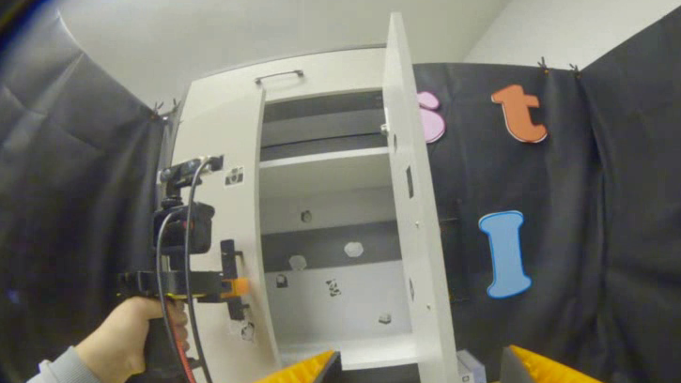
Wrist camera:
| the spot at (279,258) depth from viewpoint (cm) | 85 |
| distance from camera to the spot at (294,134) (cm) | 81 |
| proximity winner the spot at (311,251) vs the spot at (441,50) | spot at (311,251) |
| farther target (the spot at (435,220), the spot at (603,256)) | spot at (603,256) |
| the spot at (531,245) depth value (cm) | 81 |
